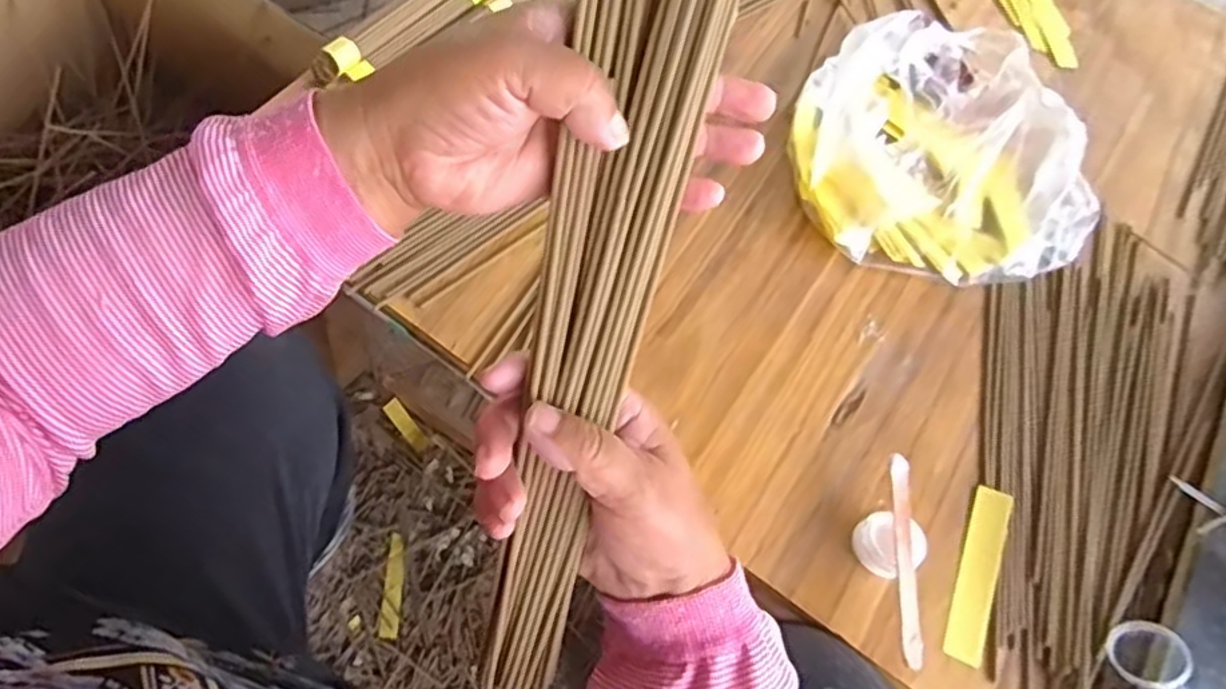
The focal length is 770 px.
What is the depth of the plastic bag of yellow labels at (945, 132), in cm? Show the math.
Edges: (788, 144), (1087, 144)
Real size ≈ 23.5 cm
Size in pixels = 1087 - 788 = 299 px
Depth = focal length × real size / size in pixels = 770 × 23.5 / 299 = 60.5 cm
